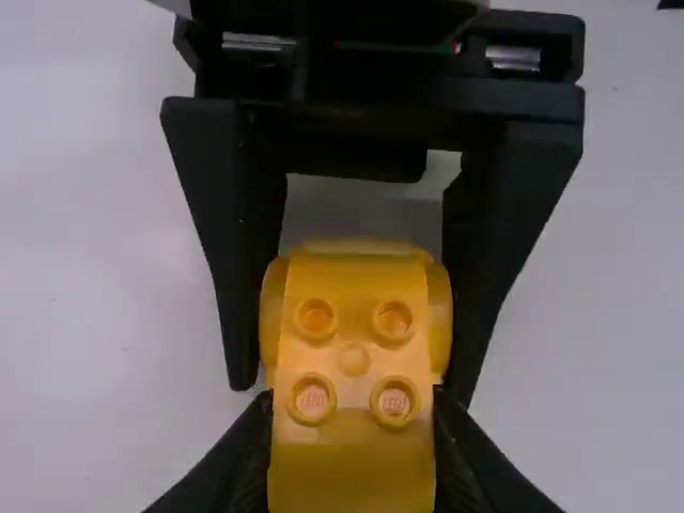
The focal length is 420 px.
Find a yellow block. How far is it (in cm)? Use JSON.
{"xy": [355, 323], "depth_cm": 9.1}
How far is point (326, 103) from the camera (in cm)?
9.3
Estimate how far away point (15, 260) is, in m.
0.156
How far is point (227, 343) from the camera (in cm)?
11.4
